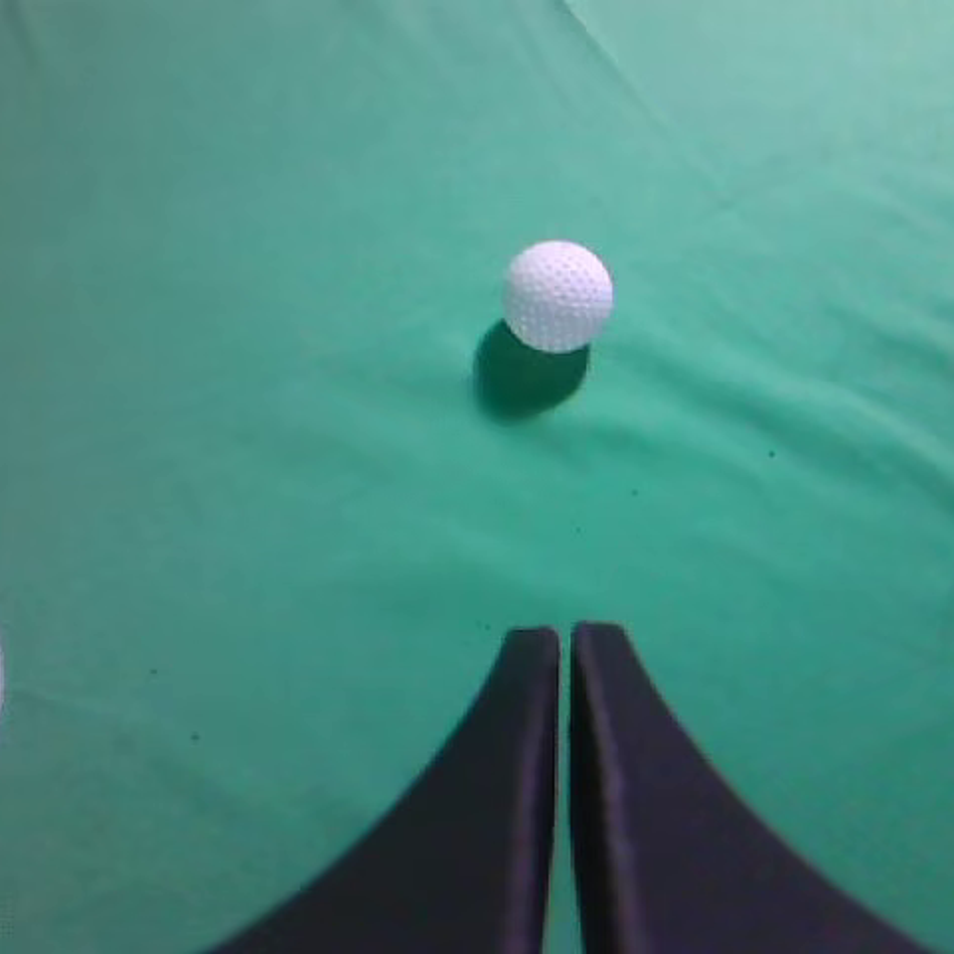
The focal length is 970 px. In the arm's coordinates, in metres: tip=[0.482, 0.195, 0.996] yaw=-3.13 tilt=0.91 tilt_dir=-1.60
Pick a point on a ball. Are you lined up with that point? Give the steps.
Ball: at (557, 279)
Spot straight below the gripper: (521, 891)
Gap right in the picture ≈ 0.005 m
Gap up in the picture ≈ 0.187 m
Picture right, in the arm's axes = (cos(yaw), sin(yaw)) = (cos(-3.13), sin(-3.13)) = (-1.000, -0.012)
Picture up, in the arm's axes = (-sin(yaw), cos(yaw)) = (0.012, -1.000)
Move = gap right × picture right + gap up × picture up = 0.005 × (-1.000, -0.012) + 0.187 × (0.012, -1.000) = (-0.003, -0.187) m
New position = tip + move = (0.482, 0.195) + (-0.003, -0.187) = (0.479, 0.008) m
Length of the move = √((-0.003)² + (-0.187)²) = 0.187 m
Lined up (within 0.02 m)? 0.187 ≥ 0.02, so no
